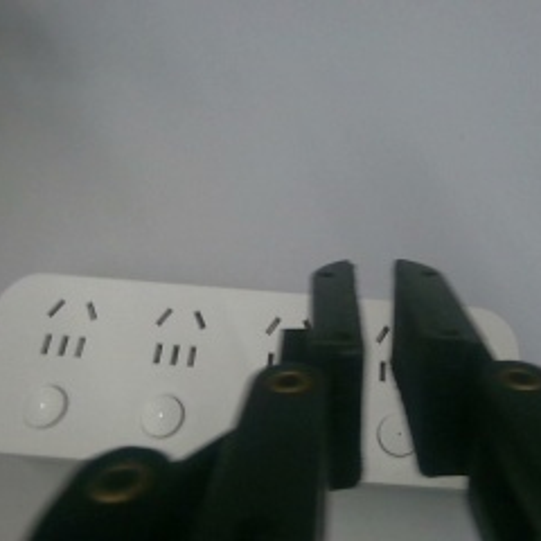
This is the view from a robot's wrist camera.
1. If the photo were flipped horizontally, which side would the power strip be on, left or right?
right
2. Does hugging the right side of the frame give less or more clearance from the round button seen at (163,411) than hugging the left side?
more
